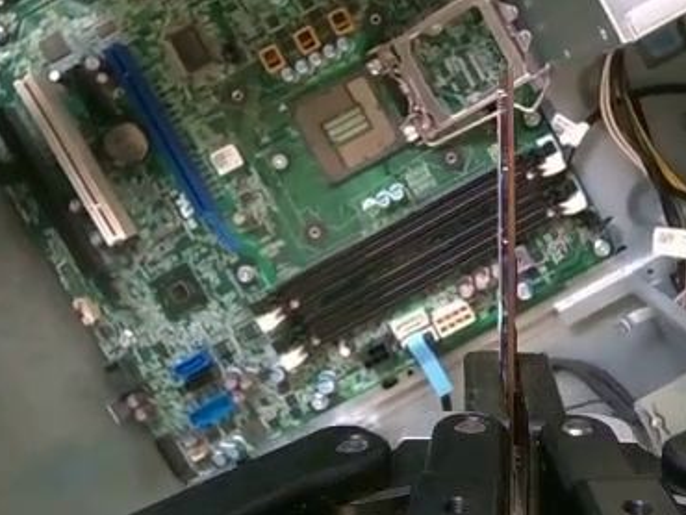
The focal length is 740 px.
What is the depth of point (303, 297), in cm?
35.1
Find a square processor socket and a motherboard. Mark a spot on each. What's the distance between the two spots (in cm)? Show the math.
Square processor socket: at (349, 132), depth ≈ 35.1 cm
Motherboard: at (238, 132), depth ≈ 35.0 cm
Gap in the image plane ≈ 5.3 cm
Depth gap = 35.1 − 35.0 = 0.1 cm
Distance = √(gap in the image plane² + depth gap²) = √(5.3² + 0.1²) = 5.3 cm
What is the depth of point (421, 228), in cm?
35.0
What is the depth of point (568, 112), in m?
0.363
